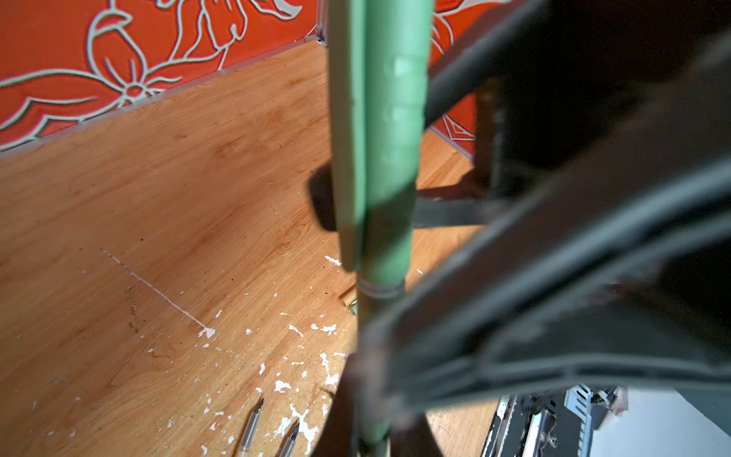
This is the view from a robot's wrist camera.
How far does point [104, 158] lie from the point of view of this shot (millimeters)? About 380 millimeters
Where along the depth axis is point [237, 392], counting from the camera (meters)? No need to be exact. About 0.29 meters
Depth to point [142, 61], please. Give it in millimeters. About 432 millimeters
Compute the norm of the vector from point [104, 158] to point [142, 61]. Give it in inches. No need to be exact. About 7 inches
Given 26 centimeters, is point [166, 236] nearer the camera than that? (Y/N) N
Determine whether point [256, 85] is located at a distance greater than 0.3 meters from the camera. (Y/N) Y
